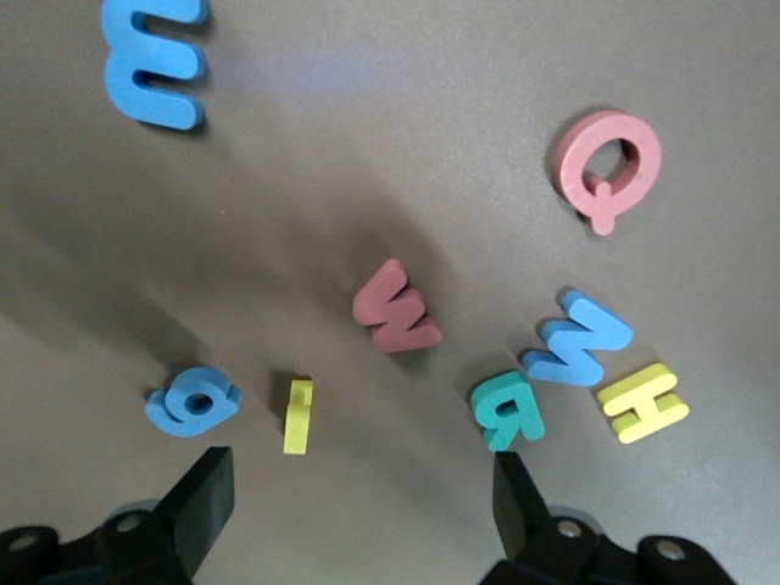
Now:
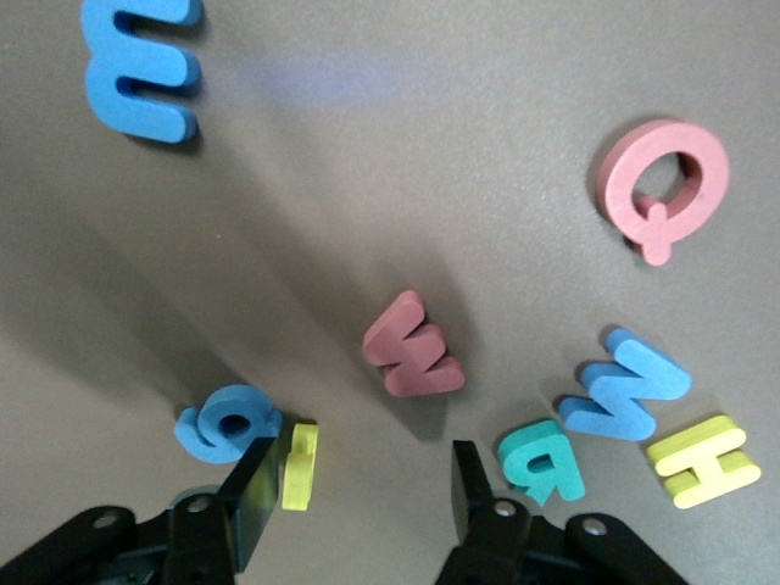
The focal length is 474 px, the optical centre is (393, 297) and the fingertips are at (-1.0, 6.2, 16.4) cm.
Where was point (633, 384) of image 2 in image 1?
[584, 337]
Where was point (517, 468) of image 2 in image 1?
[487, 413]
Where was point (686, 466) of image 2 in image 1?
[629, 406]
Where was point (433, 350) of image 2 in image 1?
[414, 311]
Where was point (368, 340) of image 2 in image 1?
[358, 303]
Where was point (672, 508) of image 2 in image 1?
[617, 444]
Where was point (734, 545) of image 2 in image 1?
[668, 474]
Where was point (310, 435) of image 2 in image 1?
[306, 389]
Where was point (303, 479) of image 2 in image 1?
[302, 426]
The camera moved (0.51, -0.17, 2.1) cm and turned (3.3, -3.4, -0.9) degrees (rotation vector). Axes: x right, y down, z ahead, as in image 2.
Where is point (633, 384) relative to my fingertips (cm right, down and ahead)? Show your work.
In image 1: (584, 337)
Lens distortion: small
Corrected for the turn = (584, 337) rotated by (-3.3, 3.4, 0.9) degrees = (618, 369)
Disparity in x = 618 - 633 = -15 px
Pixels from centre = 618 - 393 = 225 px
Depth = (focal length × move right - pixels from centre × move ahead) / disparity = (474 × 0.51 - 225 × 2.1) / (-15) = (241.74 - 472.5) / (-15) = -230.76 / (-15) = 15.4 cm
Right of the camera = (x - centre x) × depth / focal length = (633 - 393) × 15.4 / 474 = 7.8 cm
Down from the camera = (y - centre y) × depth / focal length = (384 - 297) × 15.4 / 474 = 2.8 cm
Offset = (right, down, depth) - fingertips = (7.8, 2.8, 15.4) - (-1.0, 6.2, 16.4) = (8.8, -3.4, -1.0) cm
Between the fingers? no
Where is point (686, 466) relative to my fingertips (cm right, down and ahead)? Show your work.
In image 1: (629, 406)
Lens distortion: small
Corrected for the turn = (629, 406) rotated by (-3.3, 3.4, 0.9) degrees = (667, 443)
Disparity in y = 443 - 466 = -23 px
Pixels from centre = 443 - 297 = 146 px
Depth = (focal length × move down - pixels from centre × move ahead) / disparity = (474 × (-0.17) - 146 × 2.1) / (-23) = (-80.58 - 306.6) / (-23) = -387.18 / (-23) = 16.8 cm
Right of the camera ≈ 10.5 cm
Down from the camera ≈ 6.1 cm
Offset = (right, down, depth) - fingertips = (10.5, 6.1, 16.8) - (-1.0, 6.2, 16.4) = (11.5, -0.1, 0.4) cm
Between the fingers? no
